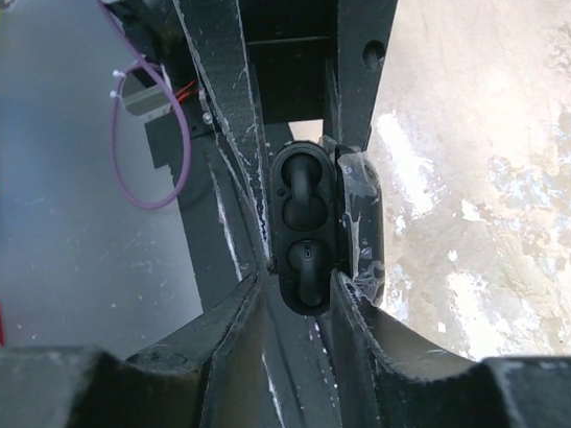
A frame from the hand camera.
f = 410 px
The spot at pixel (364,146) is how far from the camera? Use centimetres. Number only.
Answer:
15.1
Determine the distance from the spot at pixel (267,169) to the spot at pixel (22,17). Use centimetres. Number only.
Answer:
67.3
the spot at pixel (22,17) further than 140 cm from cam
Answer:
no
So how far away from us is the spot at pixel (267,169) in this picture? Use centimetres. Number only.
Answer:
15.1
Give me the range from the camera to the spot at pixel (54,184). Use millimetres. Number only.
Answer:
527
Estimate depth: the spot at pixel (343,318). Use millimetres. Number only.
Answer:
109
